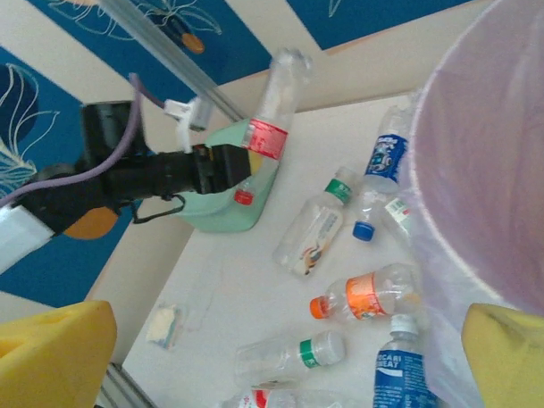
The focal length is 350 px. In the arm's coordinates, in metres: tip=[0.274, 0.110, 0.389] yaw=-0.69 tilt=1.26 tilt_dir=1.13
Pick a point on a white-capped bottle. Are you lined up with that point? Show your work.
White-capped bottle: pixel (282, 359)
Spot straight below the gripper: (441, 399)
Offset right in the image ~ -0.247 m
Offset up in the image ~ 0.102 m
Image right, in the arm's axes = (cos(yaw), sin(yaw)) = (cos(-0.69), sin(-0.69)) = (0.771, -0.637)
Image up, in the arm's axes = (-sin(yaw), cos(yaw)) = (0.637, 0.771)
Move = offset right * image right + offset up * image up = -0.247 * (0.771, -0.637) + 0.102 * (0.637, 0.771) = (-0.125, 0.236) m
Target = tip + move = (0.274, 0.110) + (-0.125, 0.236) = (0.149, 0.346) m
Length of the move = sqrt((-0.125)**2 + 0.236**2) = 0.267 m
Lined up (within 0.02 m)? 0.267 >= 0.02, so no
